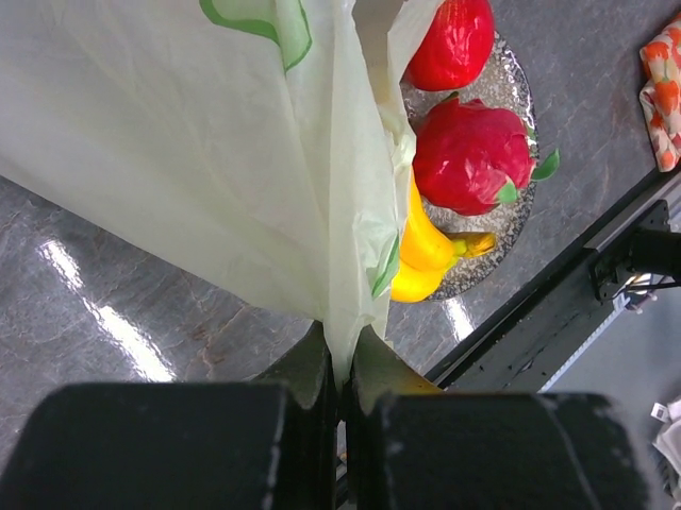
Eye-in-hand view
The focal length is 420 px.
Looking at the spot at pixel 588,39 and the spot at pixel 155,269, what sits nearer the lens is the spot at pixel 155,269.
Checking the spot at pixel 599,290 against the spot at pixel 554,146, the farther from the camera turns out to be the spot at pixel 599,290.
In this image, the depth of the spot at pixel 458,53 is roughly 30.8 cm.
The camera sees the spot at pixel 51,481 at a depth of 2.9 cm.
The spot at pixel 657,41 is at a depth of 54.4 cm.
